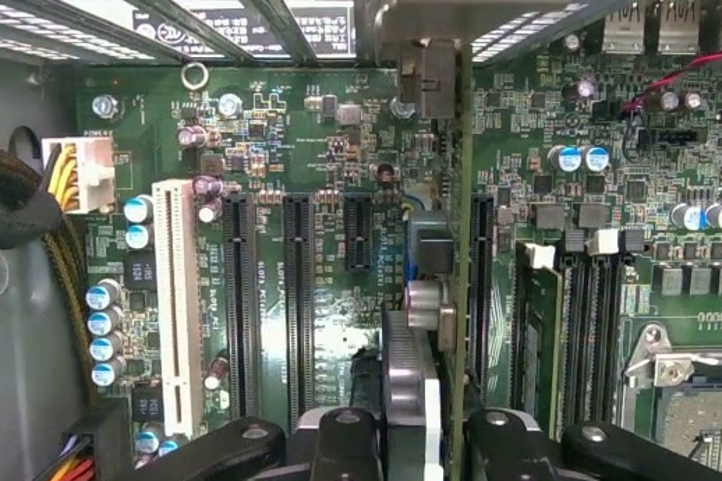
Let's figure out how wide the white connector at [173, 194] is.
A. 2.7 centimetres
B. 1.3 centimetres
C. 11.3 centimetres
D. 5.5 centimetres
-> B.
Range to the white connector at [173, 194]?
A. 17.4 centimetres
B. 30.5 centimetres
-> A.
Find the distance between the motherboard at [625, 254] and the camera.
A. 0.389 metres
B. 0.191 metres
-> B.
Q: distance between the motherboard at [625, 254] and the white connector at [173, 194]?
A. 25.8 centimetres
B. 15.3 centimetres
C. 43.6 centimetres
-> B.
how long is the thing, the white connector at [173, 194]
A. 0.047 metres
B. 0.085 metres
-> B.
